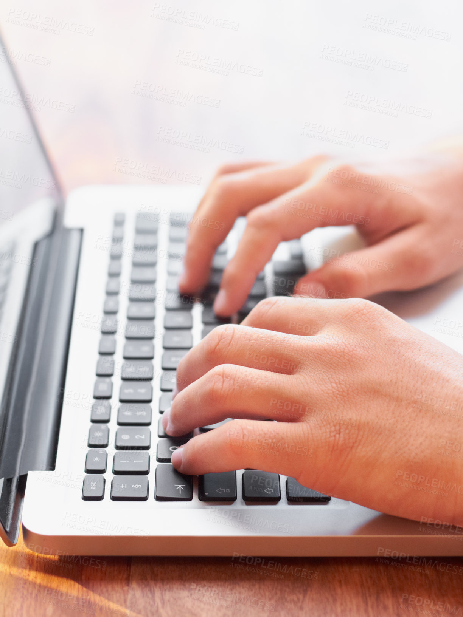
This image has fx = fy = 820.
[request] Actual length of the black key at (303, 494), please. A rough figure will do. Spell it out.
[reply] two centimetres
